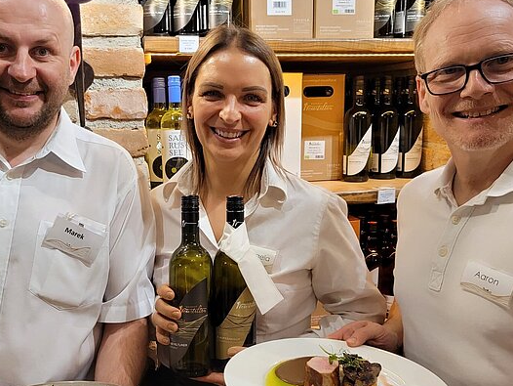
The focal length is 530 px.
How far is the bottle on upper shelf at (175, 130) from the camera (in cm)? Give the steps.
Edges: (169, 75), (174, 174)
True span ≈ 35.6 cm
Span in pixels = √((174 - 169)² + (174 - 75)²) = 99 px
Distance = focal length · true span / span in pixels = 530 · 35.6 / 99 = 190.6 cm
